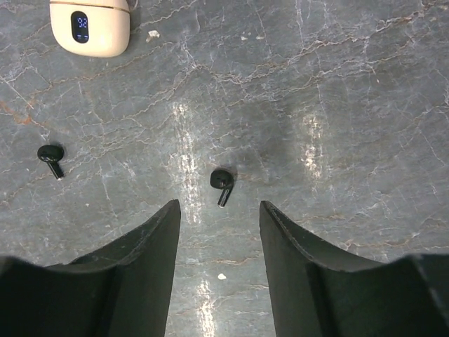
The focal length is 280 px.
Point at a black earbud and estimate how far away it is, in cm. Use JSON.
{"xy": [222, 179], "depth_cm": 20.6}
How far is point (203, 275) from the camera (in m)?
0.245
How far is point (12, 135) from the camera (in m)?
0.237
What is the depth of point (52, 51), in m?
0.209
